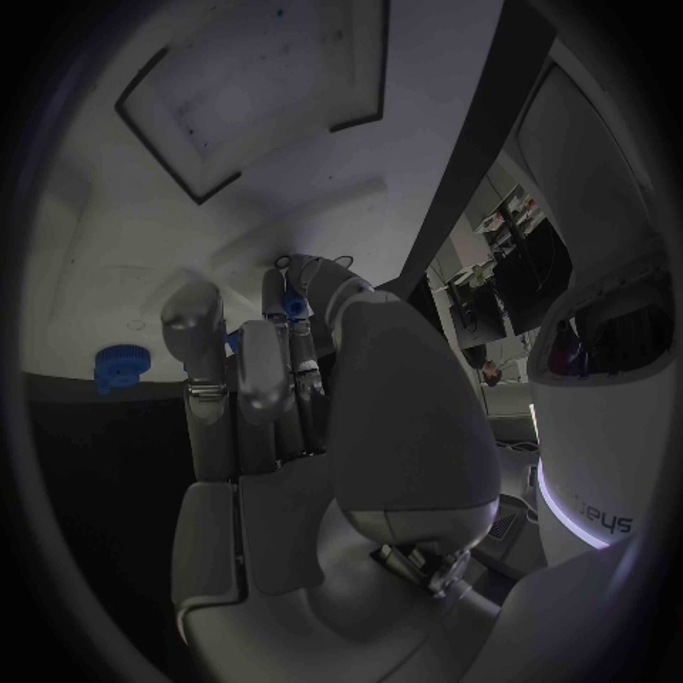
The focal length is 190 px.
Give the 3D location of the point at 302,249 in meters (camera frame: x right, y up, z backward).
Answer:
(-0.023, 0.047, -0.119)

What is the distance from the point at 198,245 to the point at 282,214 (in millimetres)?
49

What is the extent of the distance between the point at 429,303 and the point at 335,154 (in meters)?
1.501

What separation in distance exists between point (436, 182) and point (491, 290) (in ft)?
4.815

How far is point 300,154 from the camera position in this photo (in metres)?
0.068

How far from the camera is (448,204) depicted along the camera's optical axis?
0.138 metres

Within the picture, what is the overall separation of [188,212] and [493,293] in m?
1.595

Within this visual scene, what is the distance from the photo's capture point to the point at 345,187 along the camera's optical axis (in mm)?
93

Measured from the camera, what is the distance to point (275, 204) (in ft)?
0.282

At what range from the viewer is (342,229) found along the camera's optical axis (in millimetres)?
115

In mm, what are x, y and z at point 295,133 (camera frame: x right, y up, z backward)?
(-13, 53, -46)

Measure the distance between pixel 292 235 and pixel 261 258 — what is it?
0.91 inches

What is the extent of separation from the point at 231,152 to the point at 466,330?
70.14 inches

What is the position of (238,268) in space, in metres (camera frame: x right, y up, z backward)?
(-0.062, 0.036, -0.107)

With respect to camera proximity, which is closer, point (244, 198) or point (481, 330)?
point (244, 198)

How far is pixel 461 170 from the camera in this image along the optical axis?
4.01 inches

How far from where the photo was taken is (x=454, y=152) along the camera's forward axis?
0.087 m

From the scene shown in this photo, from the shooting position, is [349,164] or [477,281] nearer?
[349,164]

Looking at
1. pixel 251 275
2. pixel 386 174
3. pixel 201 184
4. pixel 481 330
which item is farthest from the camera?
pixel 481 330

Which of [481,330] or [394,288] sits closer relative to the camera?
[394,288]

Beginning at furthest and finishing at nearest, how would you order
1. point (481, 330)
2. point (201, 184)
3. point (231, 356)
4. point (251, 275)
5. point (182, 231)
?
point (481, 330) → point (231, 356) → point (251, 275) → point (182, 231) → point (201, 184)

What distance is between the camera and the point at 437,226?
0.560 feet

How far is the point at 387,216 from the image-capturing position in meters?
0.127
